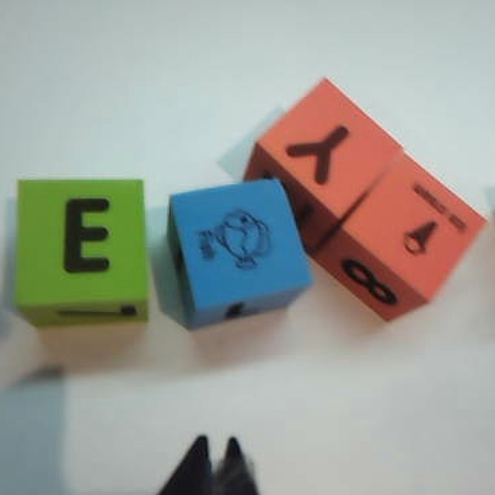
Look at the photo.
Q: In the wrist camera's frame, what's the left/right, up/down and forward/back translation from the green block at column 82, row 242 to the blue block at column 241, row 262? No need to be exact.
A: 62 mm right, 9 mm down, 10 mm forward
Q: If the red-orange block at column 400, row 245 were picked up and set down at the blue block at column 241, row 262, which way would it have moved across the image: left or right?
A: Left
